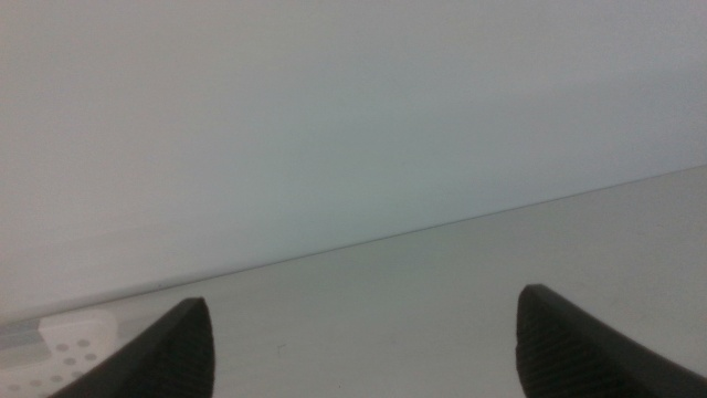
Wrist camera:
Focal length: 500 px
Q: lateral offset of the dustbin at pixel (67, 343) from the end effector's fingertips. Report lengths in millimetres. No need to be exact. Tell me briefly.

259 mm left, approximately.

In the approach direction, what's the distance between the fingertips and the dustbin at pixel (67, 343) in millimetres? No need to be exact. Answer in a sentence.

It's 272 mm.

